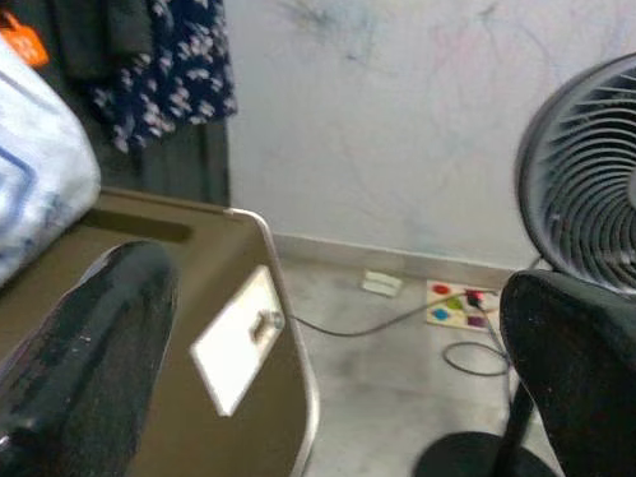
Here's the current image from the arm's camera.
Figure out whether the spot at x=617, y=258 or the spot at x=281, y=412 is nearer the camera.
The spot at x=281, y=412.
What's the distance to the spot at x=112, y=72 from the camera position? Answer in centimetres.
85.4 centimetres.
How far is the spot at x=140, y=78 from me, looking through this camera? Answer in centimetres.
92.4 centimetres.
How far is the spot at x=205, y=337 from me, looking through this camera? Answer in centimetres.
29.4 centimetres.
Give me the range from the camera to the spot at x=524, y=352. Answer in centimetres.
9.5 centimetres.
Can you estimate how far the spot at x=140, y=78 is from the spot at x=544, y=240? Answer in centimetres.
72.5 centimetres.
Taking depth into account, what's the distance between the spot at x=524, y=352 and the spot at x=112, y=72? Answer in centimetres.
89.9 centimetres.
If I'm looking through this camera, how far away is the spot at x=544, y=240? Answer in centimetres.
58.3 centimetres.
